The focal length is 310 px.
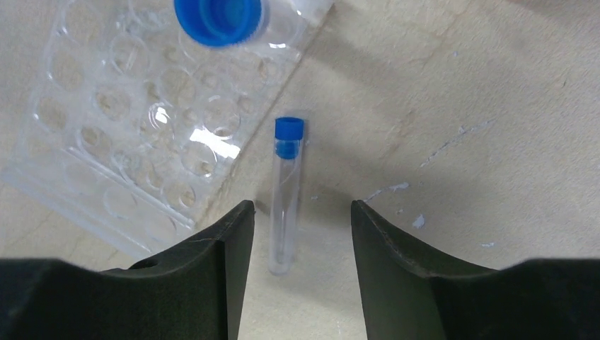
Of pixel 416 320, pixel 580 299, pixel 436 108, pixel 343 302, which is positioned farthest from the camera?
pixel 343 302

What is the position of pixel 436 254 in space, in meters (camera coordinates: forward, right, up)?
(0.083, 0.035, -0.021)

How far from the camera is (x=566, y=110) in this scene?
5.02 inches

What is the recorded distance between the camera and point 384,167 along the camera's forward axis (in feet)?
0.474

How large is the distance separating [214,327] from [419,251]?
61 millimetres

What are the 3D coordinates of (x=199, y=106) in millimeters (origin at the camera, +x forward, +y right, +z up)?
(143, -50, 32)

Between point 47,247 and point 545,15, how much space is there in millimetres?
279

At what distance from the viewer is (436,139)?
0.451 feet

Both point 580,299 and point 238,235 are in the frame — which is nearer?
point 580,299

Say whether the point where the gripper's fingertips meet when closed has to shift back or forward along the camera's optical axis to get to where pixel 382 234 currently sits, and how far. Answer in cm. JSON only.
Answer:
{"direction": "back", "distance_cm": 5.1}

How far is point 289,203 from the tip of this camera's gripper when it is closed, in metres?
0.009

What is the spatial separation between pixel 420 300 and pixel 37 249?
8.90 inches

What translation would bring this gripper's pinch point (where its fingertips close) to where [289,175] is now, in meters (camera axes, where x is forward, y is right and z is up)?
(0.001, -0.007, 0.015)

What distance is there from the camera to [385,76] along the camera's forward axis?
13.0cm

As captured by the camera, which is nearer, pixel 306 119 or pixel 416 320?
pixel 416 320

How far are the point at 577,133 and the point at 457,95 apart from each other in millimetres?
54

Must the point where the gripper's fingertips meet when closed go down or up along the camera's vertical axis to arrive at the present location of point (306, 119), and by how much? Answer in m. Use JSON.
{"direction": "up", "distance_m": 0.041}

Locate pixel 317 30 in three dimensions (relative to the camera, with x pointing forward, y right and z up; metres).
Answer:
(0.127, 0.005, 0.060)

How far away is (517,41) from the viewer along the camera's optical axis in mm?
120

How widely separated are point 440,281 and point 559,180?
0.127 meters

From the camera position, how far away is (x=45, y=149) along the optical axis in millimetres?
160

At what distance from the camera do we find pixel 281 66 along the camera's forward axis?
0.436 feet

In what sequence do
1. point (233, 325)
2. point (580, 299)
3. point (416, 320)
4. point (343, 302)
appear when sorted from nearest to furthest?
point (580, 299) → point (416, 320) → point (233, 325) → point (343, 302)

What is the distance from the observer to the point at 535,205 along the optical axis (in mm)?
143

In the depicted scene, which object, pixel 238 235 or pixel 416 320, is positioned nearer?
pixel 416 320

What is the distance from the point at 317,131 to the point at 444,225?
0.079 meters

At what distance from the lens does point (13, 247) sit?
187 mm
